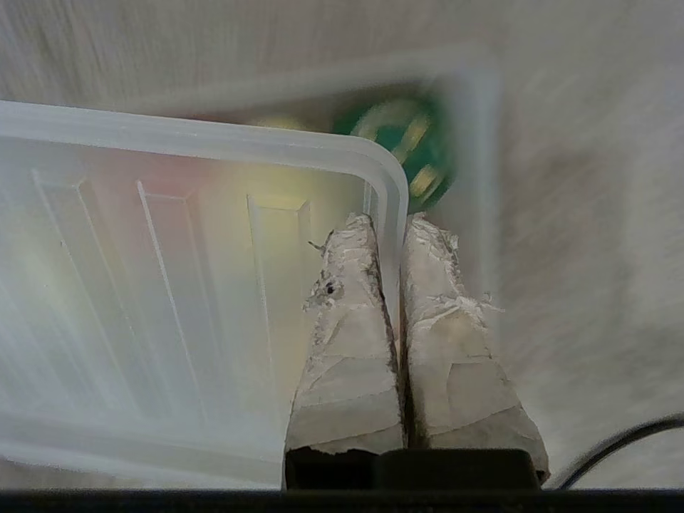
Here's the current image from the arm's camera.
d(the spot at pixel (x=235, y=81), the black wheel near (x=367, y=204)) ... Not found
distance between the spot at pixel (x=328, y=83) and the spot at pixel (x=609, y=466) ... 13.1 inches
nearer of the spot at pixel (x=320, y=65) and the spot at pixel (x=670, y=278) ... The spot at pixel (x=320, y=65)
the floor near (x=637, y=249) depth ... 10.3 inches
